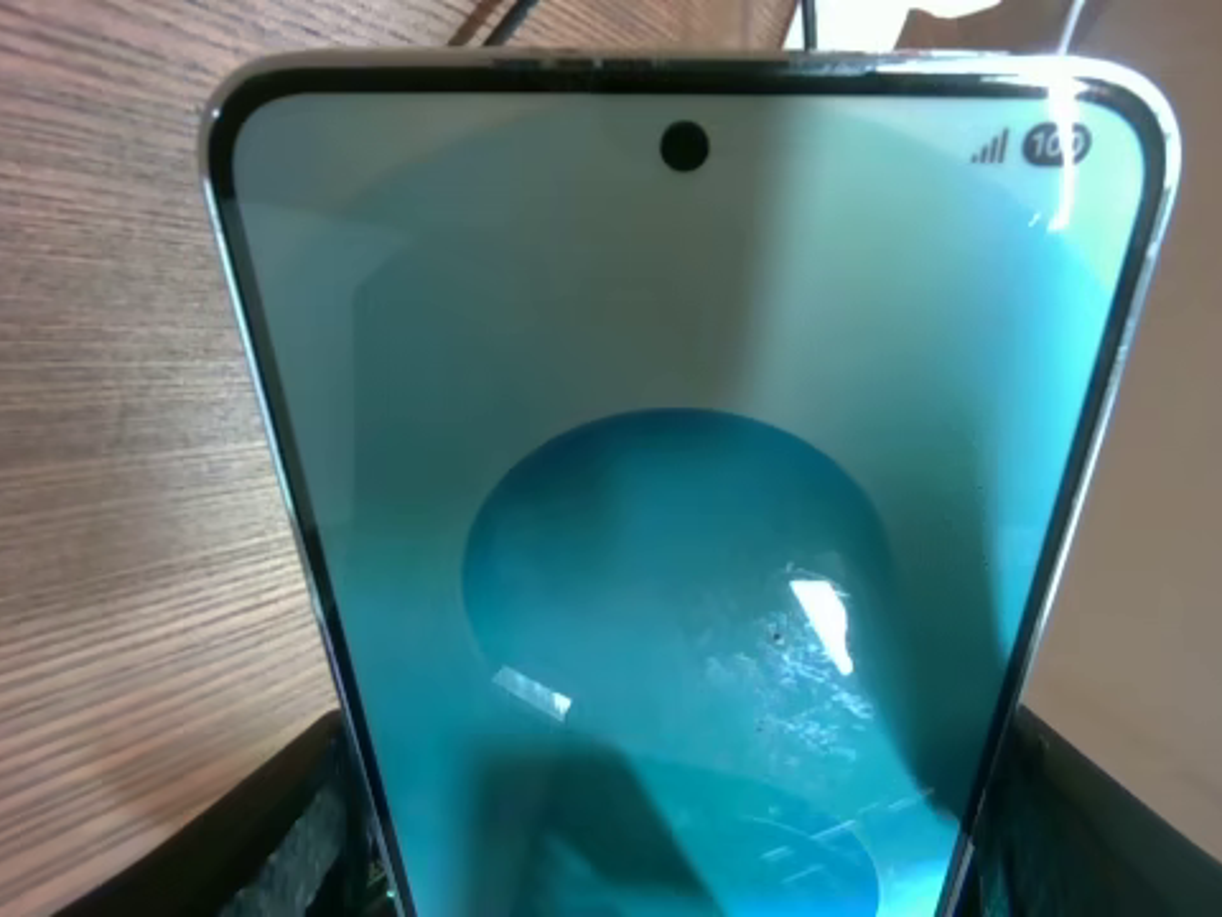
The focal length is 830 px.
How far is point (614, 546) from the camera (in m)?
0.08
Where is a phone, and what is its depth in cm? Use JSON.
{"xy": [686, 314], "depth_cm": 7.1}
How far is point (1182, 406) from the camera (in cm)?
66.4
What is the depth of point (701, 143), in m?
0.07
